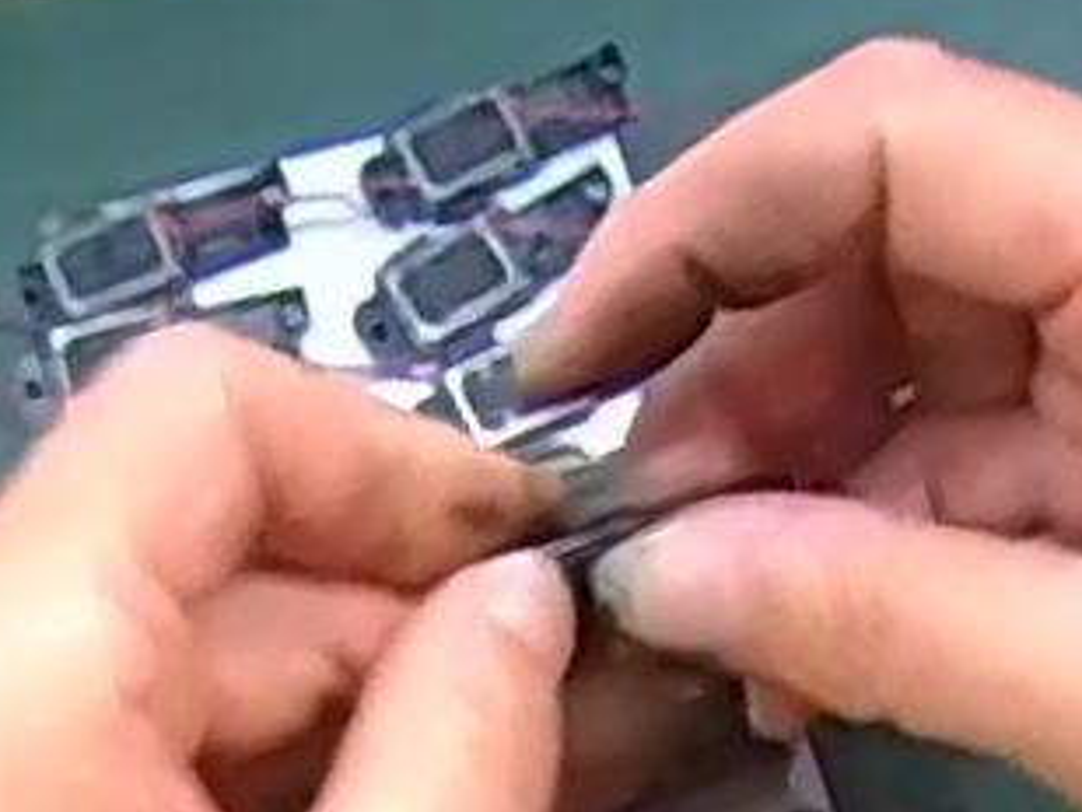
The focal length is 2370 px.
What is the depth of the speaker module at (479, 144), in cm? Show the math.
Edges: (363, 198), (626, 66)
Real size: about 4.1 cm
Size in pixels = sqrt((626 - 363)^2 + (198 - 66)^2) = 294 px
Depth = focal length * real size / size in pixels = 2370 * 4.1 / 294 = 33.1 cm
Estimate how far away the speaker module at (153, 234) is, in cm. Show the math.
Edges: (18, 282), (285, 208)
Real size: about 3.8 cm
Size in pixels = sqrt((285 - 18)^2 + (282 - 208)^2) = 277 px
Depth = focal length * real size / size in pixels = 2370 * 3.8 / 277 = 32.5 cm
